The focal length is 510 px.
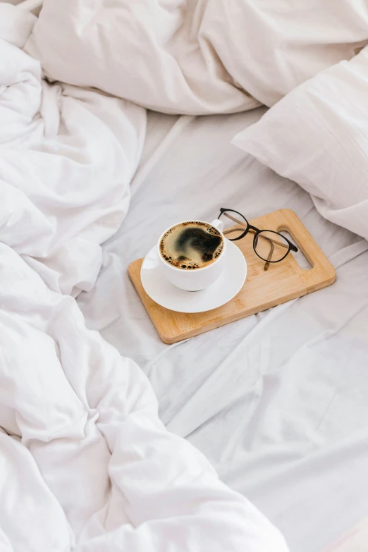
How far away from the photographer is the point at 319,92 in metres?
0.77

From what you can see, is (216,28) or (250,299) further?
(216,28)

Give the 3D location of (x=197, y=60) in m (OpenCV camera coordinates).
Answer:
(0.02, -0.37, 0.89)

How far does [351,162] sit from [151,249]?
1.01 feet

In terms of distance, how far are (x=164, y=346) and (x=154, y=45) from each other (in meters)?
0.49

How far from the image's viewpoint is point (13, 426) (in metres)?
0.54

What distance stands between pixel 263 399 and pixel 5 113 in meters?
0.56

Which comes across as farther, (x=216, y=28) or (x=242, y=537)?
(x=216, y=28)

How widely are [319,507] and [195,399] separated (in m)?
0.18

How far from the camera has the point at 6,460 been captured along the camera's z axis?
51 cm

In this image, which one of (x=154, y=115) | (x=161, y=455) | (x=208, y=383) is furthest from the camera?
(x=154, y=115)

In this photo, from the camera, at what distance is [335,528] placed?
1.65 ft

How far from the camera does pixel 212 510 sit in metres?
0.44

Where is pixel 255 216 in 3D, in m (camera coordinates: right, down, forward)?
(0.11, -0.09, 0.82)

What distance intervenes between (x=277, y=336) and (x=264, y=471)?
0.61 feet

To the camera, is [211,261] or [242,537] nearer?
[242,537]

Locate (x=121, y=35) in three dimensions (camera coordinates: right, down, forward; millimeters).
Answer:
(-101, -388, 830)

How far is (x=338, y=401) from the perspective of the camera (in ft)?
1.98

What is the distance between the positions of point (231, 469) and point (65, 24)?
712 mm

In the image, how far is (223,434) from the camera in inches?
23.2

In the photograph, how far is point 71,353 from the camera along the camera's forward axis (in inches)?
23.4

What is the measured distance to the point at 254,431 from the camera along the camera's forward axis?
58cm

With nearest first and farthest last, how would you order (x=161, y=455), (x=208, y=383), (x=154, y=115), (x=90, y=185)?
(x=161, y=455)
(x=208, y=383)
(x=90, y=185)
(x=154, y=115)
